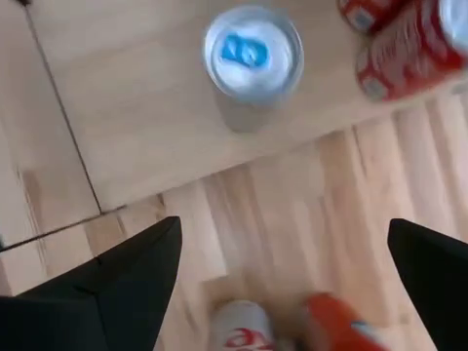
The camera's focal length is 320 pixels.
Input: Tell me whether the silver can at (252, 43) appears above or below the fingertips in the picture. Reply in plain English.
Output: In the picture, the silver can at (252, 43) is above the fingertips.
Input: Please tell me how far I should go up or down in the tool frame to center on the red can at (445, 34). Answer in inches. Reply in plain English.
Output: For the arm to point straight at the red can at (445, 34), its up/down shift in gripper coordinates is 2.7 in up.
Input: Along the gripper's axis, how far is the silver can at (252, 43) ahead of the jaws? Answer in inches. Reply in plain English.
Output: Moving straight along its axis, the tool tip reaches the level of the silver can at (252, 43) after 3.3 in.
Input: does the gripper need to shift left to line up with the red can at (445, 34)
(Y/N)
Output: N
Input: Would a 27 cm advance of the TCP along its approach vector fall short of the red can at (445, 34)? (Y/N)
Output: N
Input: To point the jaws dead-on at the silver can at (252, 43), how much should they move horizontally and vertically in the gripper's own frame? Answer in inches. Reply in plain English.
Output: In the gripper's own frame, pointing the fingers straight at the silver can at (252, 43) calls for a shift of 0.7 in left and 2.5 in up.
